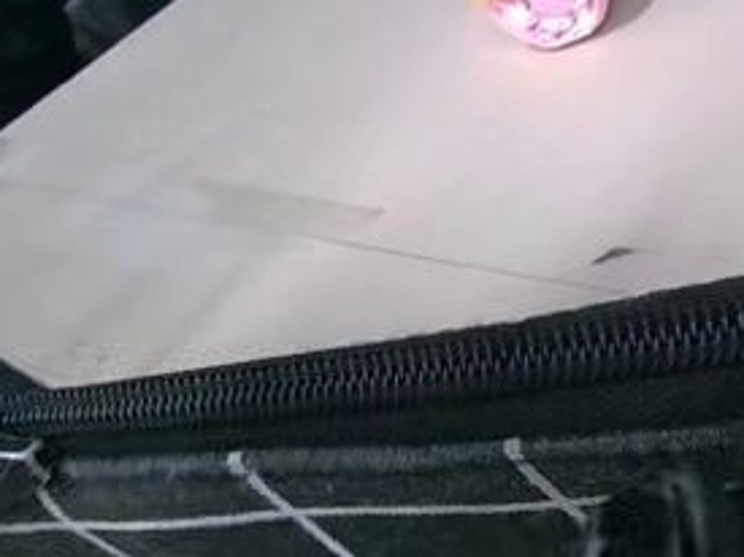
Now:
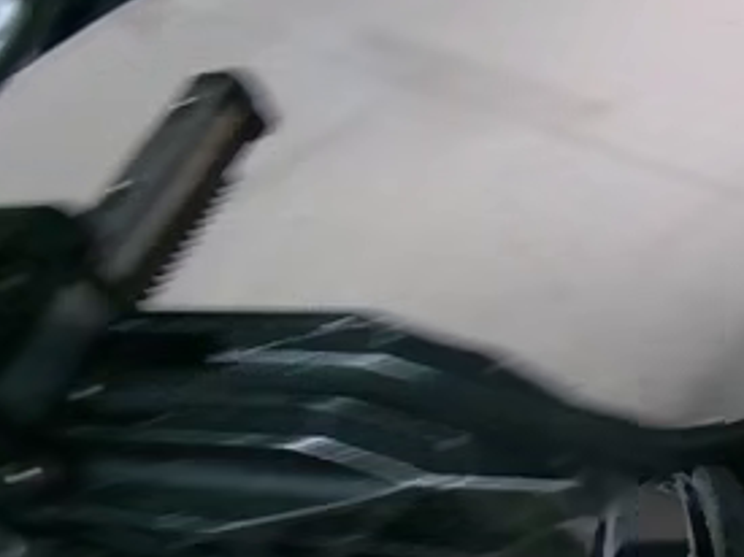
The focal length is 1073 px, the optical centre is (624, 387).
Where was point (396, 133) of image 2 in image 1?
[192, 263]
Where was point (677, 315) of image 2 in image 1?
hidden
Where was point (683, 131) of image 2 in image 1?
[448, 221]
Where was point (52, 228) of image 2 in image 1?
out of view
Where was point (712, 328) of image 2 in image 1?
hidden
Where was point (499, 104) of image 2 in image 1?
[285, 222]
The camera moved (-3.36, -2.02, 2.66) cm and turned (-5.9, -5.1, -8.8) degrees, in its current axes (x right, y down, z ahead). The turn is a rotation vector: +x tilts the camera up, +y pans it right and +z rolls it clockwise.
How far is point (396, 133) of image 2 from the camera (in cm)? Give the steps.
Match in image 1: (192, 263)
Lens distortion: small
Corrected for the turn = (192, 263) rotated by (5.9, 5.1, 8.8) degrees = (324, 98)
Shift in x = 324 - 396 = -72 px
Pixels from centre = 324 - 624 = -300 px
Depth = (focal length × move right - pixels from centre × move ahead) / shift = (1073 × (-3.36) - (-300) × 2.66) / (-72) = (-3605.28 - (-798)) / (-72) = -2807.28 / (-72) = 39.0 cm
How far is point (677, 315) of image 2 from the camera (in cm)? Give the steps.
Match in image 1: hidden, so can't triangulate
Estimated depth ≈ 28.1 cm
